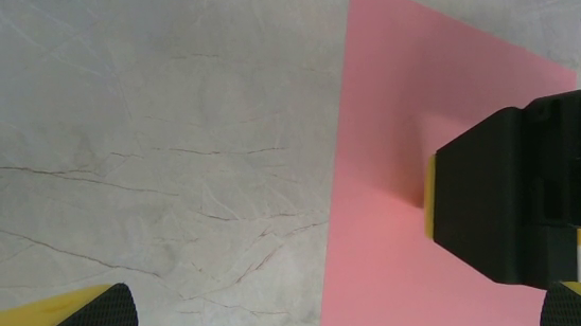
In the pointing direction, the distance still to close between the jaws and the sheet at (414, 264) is 0.088 metres.
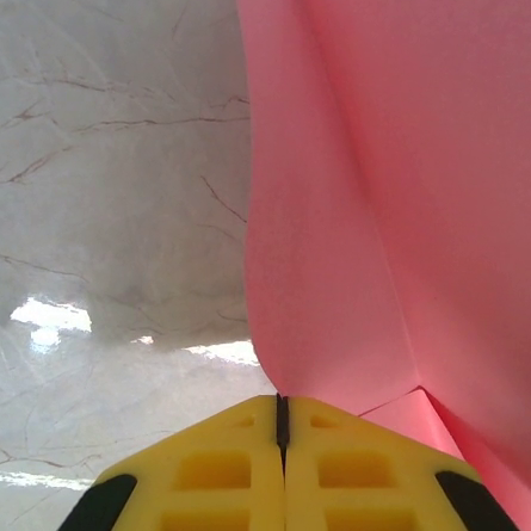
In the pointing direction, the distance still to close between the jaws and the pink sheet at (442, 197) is 0.020 metres.
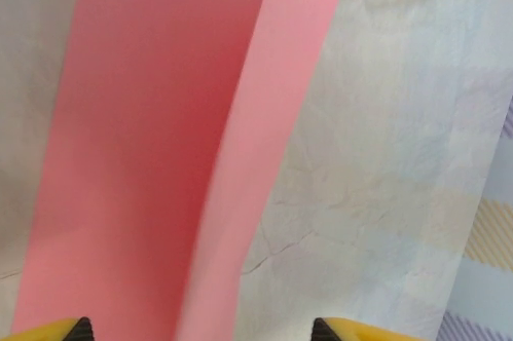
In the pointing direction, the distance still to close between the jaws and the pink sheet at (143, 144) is 0.053 metres.
